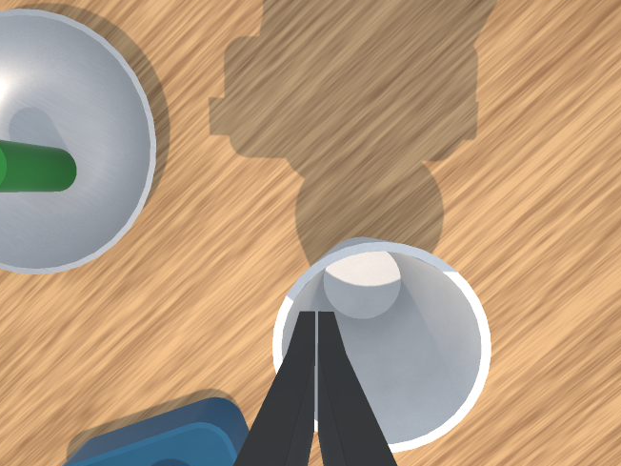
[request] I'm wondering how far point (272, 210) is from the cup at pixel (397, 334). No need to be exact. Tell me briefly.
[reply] Going straight from the cup at pixel (397, 334) to point (272, 210) covers 10 cm.
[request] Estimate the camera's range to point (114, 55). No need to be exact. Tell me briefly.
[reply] Along the camera's viewing axis, point (114, 55) is 22 cm out.
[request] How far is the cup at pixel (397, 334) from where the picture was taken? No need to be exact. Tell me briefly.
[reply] The camera is separated from the cup at pixel (397, 334) by 21 cm.
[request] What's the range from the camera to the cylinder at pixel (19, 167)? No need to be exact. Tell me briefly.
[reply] The distance from the camera to the cylinder at pixel (19, 167) is 20 cm.
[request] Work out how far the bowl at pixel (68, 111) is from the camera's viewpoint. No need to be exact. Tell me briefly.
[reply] The camera sees the bowl at pixel (68, 111) at a depth of 25 cm.
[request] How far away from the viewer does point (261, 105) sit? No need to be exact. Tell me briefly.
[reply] The range from the camera to point (261, 105) is 24 cm.
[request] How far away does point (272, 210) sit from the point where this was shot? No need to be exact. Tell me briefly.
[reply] The camera is separated from point (272, 210) by 25 cm.
